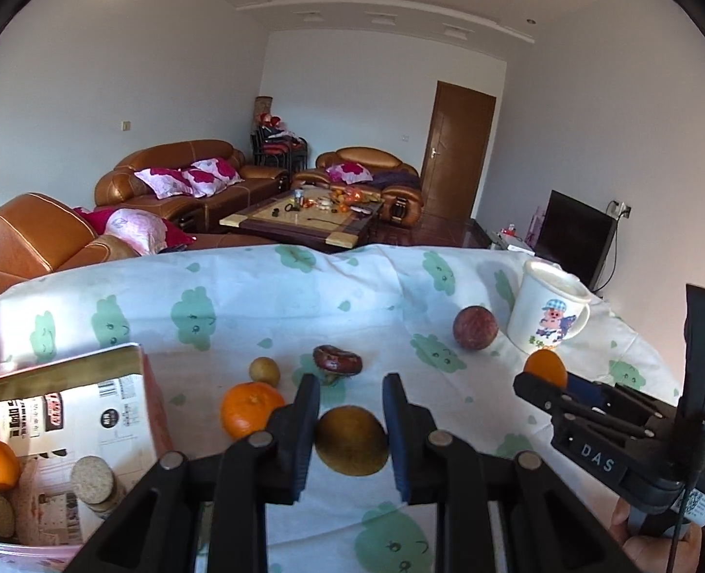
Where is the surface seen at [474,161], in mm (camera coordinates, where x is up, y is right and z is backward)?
(1902, 1826, -3925)

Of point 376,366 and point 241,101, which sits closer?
point 376,366

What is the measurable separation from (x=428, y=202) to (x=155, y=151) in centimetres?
367.2

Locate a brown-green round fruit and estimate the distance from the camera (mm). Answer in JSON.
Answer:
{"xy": [351, 441], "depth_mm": 92}

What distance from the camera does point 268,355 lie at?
0.26 meters

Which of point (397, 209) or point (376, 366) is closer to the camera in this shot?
point (376, 366)

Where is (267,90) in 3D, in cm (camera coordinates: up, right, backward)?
(305.1, -128.0, -372.6)

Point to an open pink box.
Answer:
(62, 442)

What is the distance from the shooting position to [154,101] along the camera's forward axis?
6.518 feet

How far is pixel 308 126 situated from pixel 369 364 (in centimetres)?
445.8

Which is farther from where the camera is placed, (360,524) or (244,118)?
(244,118)

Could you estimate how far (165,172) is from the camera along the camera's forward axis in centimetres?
191.0

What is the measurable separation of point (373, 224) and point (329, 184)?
1460 mm

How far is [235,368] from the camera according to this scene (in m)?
0.24

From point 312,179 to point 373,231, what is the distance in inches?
61.68

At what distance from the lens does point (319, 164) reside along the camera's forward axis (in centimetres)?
380.4

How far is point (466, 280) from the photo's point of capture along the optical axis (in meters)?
0.38

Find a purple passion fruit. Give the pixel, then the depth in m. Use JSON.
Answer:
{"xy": [474, 327], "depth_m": 0.292}

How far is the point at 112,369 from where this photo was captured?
0.573 feet

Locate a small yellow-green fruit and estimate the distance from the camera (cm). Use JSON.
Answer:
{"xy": [265, 371], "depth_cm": 22.1}

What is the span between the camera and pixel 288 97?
3.77 metres

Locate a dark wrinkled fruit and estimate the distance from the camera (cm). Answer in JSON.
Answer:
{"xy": [337, 360], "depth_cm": 23.3}
